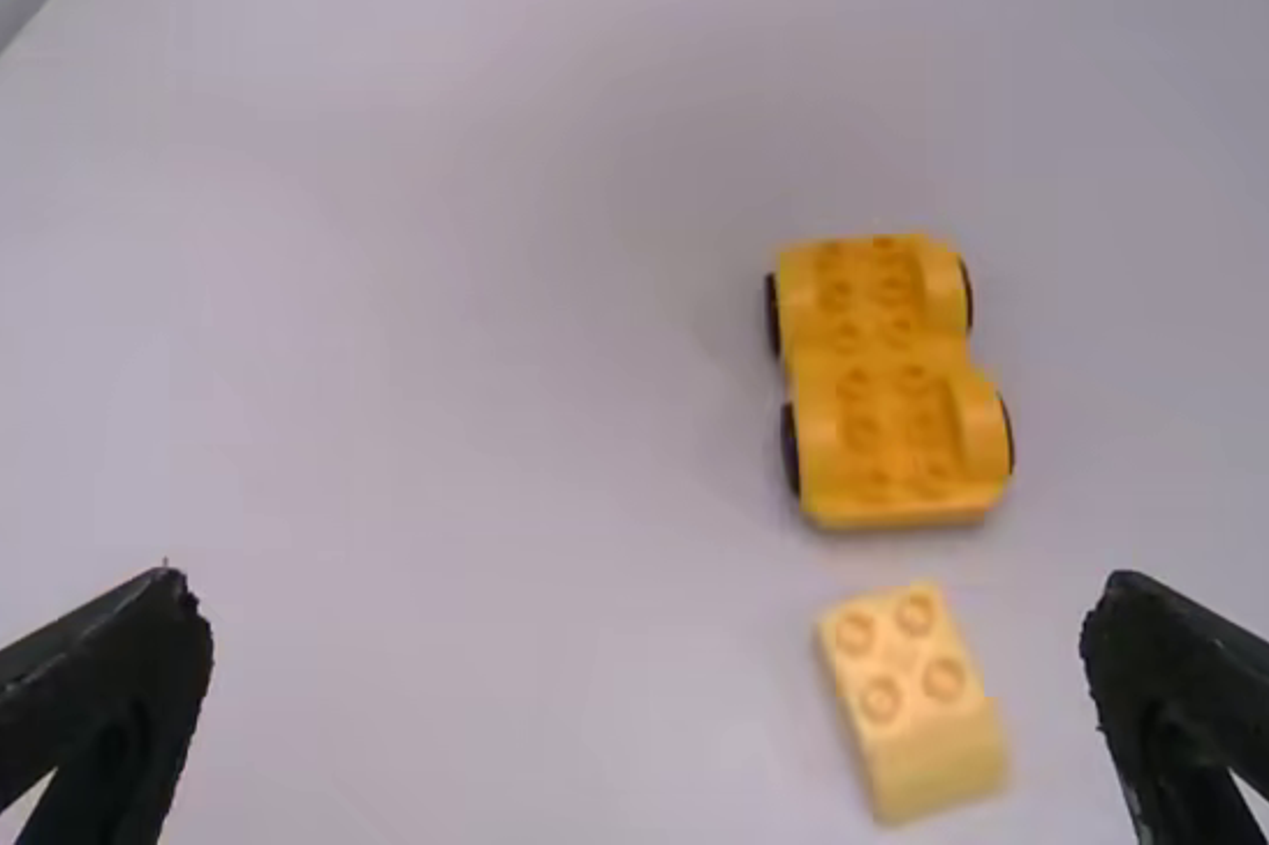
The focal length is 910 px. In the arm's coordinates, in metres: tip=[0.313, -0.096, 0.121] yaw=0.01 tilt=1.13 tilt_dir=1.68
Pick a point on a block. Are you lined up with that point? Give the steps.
Block: pixel (911, 702)
Spot straight below the gripper: (769, 835)
Offset right in the picture ≈ 0.037 m
Offset up in the picture ≈ 0.024 m
Picture right, in the arm's axes = (cos(yaw), sin(yaw)) = (cos(0.01), sin(0.01)) = (1.000, 0.010)
Picture up, in the arm's axes = (-sin(yaw), cos(yaw)) = (-0.010, 1.000)
Move = offset right × picture right + offset up × picture up = 0.037 × (1.000, 0.010) + 0.024 × (-0.010, 1.000) = (0.037, 0.024) m
Goal = tip + move = (0.313, -0.096) + (0.037, 0.024) = (0.350, -0.072) m
Length of the move = √(0.037² + 0.024²) = 0.044 m
Lined up (within 0.02 m)? 0.044 ≥ 0.02, so no
